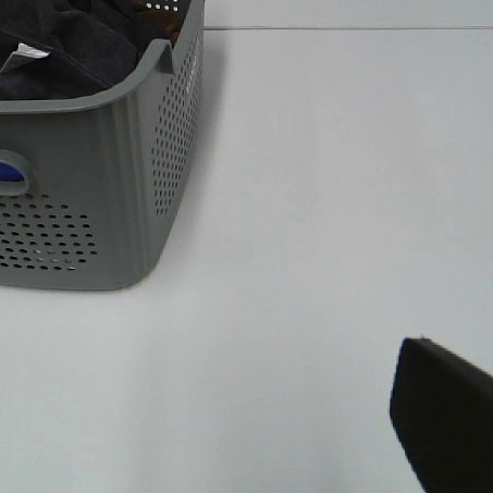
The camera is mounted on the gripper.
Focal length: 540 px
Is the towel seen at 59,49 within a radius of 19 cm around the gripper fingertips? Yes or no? No.
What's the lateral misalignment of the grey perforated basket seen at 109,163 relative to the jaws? From here, 1.6 in left.
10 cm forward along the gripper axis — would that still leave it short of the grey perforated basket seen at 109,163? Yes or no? Yes.
